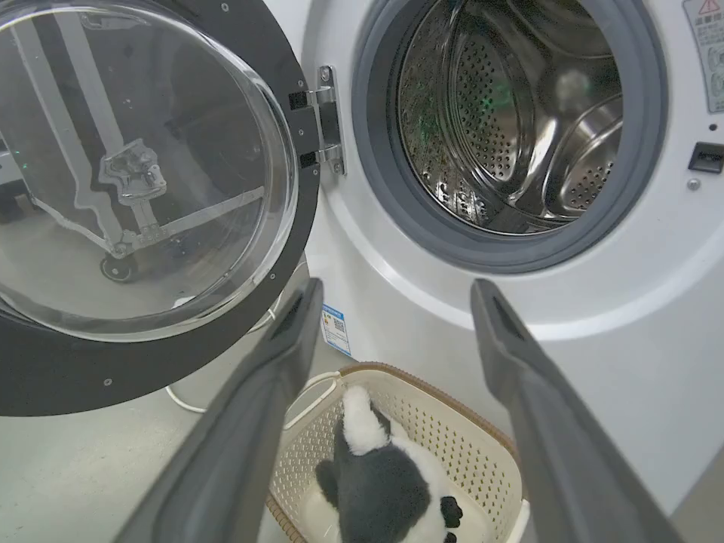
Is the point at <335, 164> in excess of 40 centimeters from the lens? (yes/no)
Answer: yes
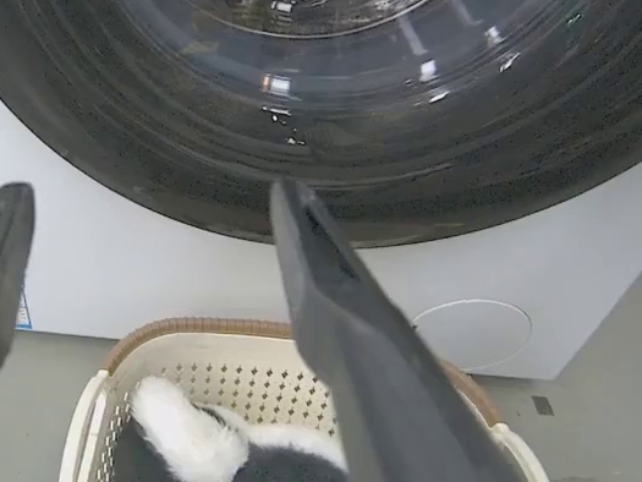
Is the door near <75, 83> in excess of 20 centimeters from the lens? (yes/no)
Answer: yes
